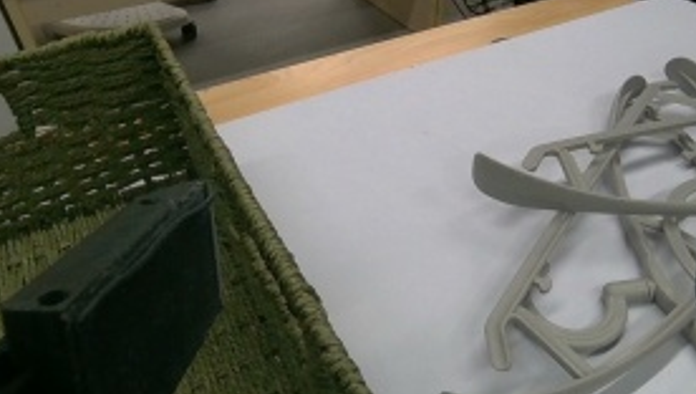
Prompt: What depth would a depth sensor at the camera report for the spot at pixel (485, 132) (cm)?
Response: 43.7 cm

Prompt: The spot at pixel (687, 370) nearer to the lens than the spot at pixel (586, 238)?
Response: yep

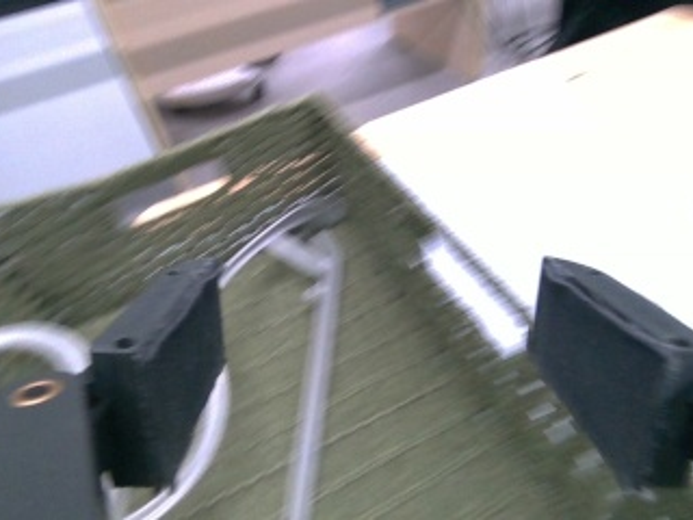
Prompt: What depth would a depth sensor at the camera report for the spot at pixel (419, 70) (cm)?
Response: 190.9 cm

Prompt: The spot at pixel (626, 128) nearer to the lens than the spot at pixel (232, 163)?
Response: nope

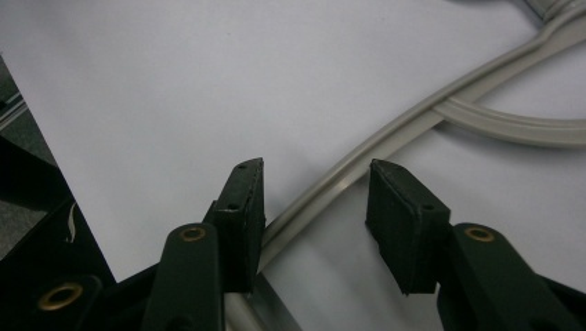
Prompt: What depth would a depth sensor at the camera report for the spot at pixel (221, 111) (cm)?
Response: 13.5 cm

Prompt: The spot at pixel (292, 304) nearer to the lens than the spot at pixel (28, 37)?
Response: yep

